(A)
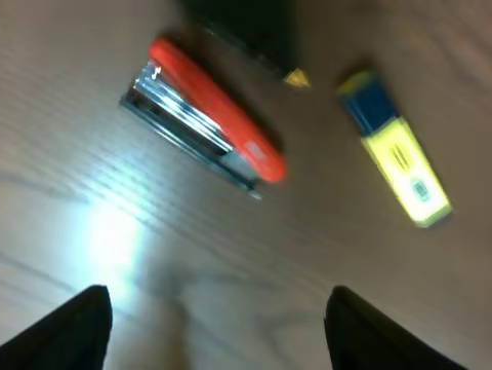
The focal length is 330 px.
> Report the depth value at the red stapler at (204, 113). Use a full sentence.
From the viewpoint of this photo, the red stapler at (204, 113) is 0.180 m away.
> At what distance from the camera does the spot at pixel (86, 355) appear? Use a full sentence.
The camera's distance to the spot at pixel (86, 355) comes out to 0.077 m.
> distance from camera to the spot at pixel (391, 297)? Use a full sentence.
The spot at pixel (391, 297) has a depth from the camera of 0.270 m.
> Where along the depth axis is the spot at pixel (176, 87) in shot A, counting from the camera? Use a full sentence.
The spot at pixel (176, 87) in shot A has a depth from the camera of 0.176 m.
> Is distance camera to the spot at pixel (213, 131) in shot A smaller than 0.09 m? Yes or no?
no
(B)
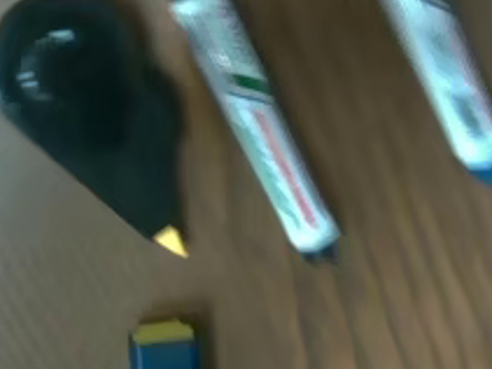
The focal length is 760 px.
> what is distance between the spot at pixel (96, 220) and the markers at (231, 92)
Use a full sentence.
The actual distance between the spot at pixel (96, 220) and the markers at (231, 92) is close to 0.064 m.
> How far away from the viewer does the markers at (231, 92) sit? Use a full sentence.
The distance between the lens and the markers at (231, 92) is 0.247 m.
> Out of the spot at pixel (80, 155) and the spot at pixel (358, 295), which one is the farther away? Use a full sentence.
Of the spot at pixel (80, 155) and the spot at pixel (358, 295), the one with the larger depth is the spot at pixel (358, 295).
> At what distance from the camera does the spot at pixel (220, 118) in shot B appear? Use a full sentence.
Along the camera's viewing axis, the spot at pixel (220, 118) in shot B is 0.262 m out.
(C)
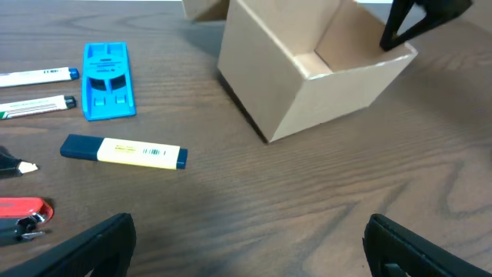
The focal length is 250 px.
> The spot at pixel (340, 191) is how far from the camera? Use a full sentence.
The distance from the camera to the spot at pixel (340, 191) is 0.269 m.
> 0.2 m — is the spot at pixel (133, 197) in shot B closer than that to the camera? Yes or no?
no
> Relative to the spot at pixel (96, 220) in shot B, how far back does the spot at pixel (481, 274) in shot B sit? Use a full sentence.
The spot at pixel (481, 274) in shot B is farther from the camera than the spot at pixel (96, 220) in shot B by 0.044 m.
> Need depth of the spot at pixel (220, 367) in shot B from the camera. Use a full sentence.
The estimated depth of the spot at pixel (220, 367) in shot B from the camera is 0.282 m.
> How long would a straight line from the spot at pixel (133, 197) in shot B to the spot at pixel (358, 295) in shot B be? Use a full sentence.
The spot at pixel (358, 295) in shot B lies at a distance from the spot at pixel (133, 197) in shot B of about 0.095 m.
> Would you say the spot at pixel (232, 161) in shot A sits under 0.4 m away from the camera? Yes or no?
yes
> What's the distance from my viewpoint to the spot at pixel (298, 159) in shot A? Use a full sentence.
The spot at pixel (298, 159) in shot A sits 0.219 m from the camera.
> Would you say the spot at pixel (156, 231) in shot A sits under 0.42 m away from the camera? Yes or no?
yes
